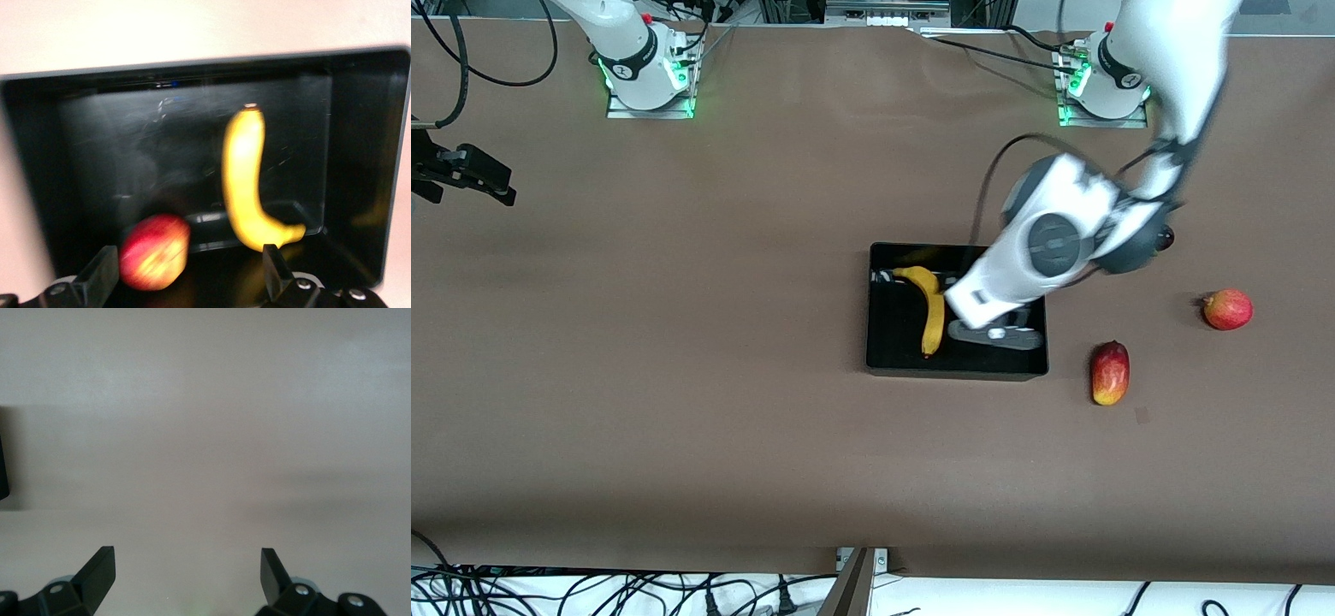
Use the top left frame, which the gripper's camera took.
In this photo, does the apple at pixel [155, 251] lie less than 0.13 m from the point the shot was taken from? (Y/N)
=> N
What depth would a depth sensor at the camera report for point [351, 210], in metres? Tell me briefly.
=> Close to 0.292 m.
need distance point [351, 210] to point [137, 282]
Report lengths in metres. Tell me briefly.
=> Estimated: 0.256 m.
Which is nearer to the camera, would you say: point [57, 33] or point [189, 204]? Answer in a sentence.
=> Point [57, 33] is closer.
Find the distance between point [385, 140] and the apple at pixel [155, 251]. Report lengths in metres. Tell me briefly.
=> About 0.255 m apart.
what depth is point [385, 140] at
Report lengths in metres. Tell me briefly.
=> 0.237 m, roughly.
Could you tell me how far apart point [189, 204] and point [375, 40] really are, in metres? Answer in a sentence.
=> I get 0.298 m.
